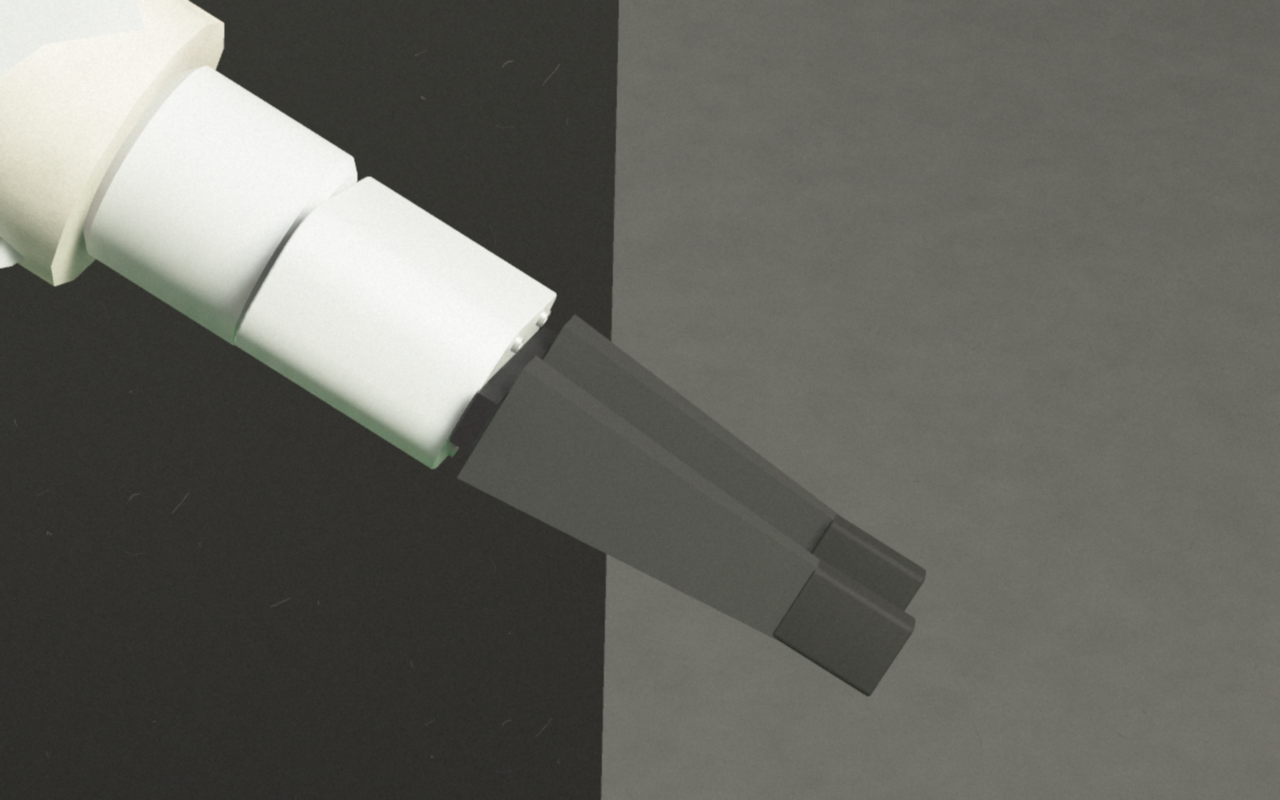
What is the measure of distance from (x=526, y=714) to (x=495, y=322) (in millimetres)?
823

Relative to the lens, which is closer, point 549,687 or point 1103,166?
point 549,687

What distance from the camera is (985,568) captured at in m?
2.603

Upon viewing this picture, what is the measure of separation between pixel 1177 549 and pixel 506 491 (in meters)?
1.981

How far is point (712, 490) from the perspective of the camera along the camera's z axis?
722 mm

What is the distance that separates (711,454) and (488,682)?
75.1cm

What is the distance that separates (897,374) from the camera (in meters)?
2.873

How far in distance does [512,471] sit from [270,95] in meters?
0.605

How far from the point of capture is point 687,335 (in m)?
2.925

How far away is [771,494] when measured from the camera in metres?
0.766

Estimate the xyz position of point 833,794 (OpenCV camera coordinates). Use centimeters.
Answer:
(14.7, 29.9, 233.9)

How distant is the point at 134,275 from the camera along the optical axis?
741mm

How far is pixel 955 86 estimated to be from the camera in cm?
340.7

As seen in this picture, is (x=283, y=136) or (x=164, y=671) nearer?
(x=283, y=136)

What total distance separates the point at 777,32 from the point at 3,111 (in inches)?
111.86

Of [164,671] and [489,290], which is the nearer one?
[489,290]

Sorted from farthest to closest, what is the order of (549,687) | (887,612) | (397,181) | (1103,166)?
(1103,166) → (549,687) → (397,181) → (887,612)

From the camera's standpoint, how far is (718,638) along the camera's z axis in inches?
98.74

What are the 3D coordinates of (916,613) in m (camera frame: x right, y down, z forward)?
(0.228, 0.176, 2.545)

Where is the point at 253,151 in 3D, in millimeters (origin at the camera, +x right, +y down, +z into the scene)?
(-91, -59, 729)

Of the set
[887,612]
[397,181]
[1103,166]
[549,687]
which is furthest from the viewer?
[1103,166]

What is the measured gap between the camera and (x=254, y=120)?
2.411ft
